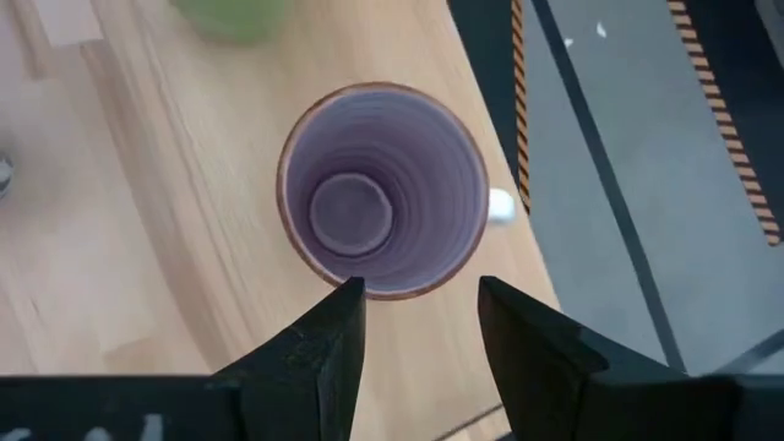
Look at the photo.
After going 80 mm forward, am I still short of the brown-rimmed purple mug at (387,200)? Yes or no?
yes
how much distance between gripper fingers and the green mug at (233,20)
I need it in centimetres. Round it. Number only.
39
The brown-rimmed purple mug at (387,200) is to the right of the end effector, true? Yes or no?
no
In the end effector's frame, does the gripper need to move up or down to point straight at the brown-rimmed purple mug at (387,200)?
down
